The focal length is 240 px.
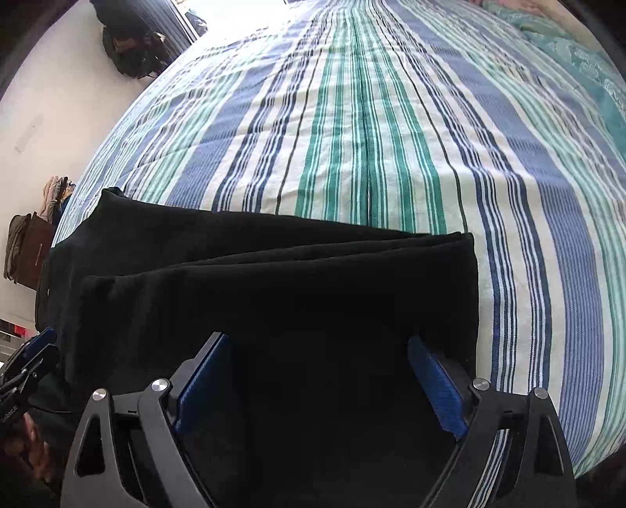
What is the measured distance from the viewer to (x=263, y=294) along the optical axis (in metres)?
0.113

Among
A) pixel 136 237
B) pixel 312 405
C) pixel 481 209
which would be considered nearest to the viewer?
pixel 312 405

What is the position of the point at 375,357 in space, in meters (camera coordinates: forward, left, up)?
(0.105, -0.028, -0.042)

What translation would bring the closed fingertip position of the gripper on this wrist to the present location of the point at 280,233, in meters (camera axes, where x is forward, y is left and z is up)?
(0.008, 0.022, 0.057)

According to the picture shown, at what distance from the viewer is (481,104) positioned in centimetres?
17.1

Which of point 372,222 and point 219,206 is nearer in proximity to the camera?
point 372,222

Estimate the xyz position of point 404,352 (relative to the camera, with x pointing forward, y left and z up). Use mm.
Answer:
(104, -42, -39)

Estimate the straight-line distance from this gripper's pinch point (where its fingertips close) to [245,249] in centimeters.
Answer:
6.6

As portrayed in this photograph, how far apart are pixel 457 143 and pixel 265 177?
6.37 inches

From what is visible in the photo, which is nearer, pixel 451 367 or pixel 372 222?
pixel 451 367

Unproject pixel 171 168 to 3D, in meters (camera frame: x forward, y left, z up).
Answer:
(0.229, 0.171, 0.119)

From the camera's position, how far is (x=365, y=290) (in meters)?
0.103

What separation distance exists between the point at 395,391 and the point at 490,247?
10.0 cm

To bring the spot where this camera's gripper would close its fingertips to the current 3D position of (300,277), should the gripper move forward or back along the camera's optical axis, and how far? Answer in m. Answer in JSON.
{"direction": "back", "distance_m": 0.021}

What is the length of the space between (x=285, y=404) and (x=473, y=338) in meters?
0.100

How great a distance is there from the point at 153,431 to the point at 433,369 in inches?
3.96

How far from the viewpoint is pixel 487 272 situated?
0.371 ft

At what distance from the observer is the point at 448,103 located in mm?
178

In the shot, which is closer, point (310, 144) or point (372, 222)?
point (372, 222)

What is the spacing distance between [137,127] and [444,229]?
63.9 cm

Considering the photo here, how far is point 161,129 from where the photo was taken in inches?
11.83

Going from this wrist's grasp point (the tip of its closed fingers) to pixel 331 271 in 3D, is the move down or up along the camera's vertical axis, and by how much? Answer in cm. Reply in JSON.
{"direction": "up", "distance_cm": 3.5}

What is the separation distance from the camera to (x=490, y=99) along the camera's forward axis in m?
0.170

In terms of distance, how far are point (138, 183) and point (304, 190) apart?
25.1cm

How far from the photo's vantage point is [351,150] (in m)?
0.170

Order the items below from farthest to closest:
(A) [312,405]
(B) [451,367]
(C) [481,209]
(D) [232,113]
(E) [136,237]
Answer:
(D) [232,113], (E) [136,237], (C) [481,209], (A) [312,405], (B) [451,367]

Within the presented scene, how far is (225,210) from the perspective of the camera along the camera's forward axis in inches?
6.10
